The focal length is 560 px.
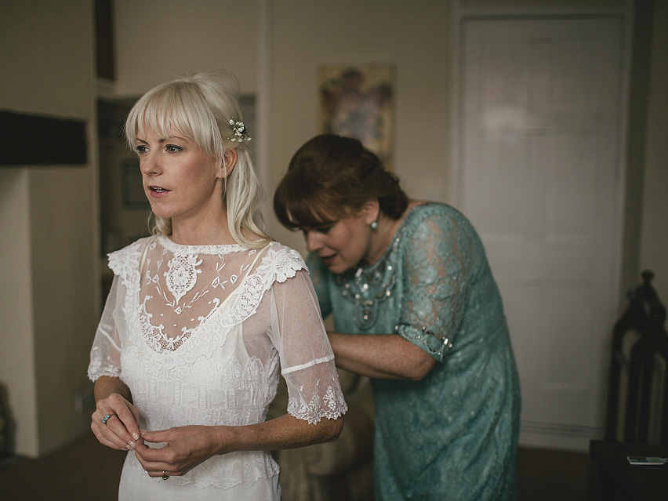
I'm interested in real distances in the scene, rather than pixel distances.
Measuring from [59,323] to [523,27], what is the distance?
3254mm

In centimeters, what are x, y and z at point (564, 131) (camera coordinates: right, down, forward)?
(142, -73, 347)

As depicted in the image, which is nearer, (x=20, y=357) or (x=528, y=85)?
(x=20, y=357)

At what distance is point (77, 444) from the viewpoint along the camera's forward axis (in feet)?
10.8

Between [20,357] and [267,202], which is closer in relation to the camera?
[20,357]

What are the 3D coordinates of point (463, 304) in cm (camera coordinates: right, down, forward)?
(34, 14, 146)

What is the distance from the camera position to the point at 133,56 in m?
3.98

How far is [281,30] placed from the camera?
12.4 feet

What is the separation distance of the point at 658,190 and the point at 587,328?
0.93 meters

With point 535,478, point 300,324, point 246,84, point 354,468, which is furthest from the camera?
point 246,84

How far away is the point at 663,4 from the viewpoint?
3096 mm

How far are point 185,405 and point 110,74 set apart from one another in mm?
3399

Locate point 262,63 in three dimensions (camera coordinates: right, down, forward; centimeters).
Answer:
(-49, -127, 379)

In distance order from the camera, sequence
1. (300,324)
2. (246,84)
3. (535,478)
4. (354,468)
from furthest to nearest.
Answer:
1. (246,84)
2. (535,478)
3. (354,468)
4. (300,324)

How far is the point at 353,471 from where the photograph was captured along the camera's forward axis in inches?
104

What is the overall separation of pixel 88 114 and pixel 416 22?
6.97 feet

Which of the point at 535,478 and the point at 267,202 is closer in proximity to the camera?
the point at 535,478

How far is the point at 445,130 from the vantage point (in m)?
3.65

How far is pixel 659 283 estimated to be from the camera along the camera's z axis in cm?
318

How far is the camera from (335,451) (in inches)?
94.9

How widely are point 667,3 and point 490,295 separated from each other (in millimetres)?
2542

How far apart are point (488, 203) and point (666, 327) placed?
1.22 meters

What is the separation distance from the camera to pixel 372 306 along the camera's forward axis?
1.59 metres
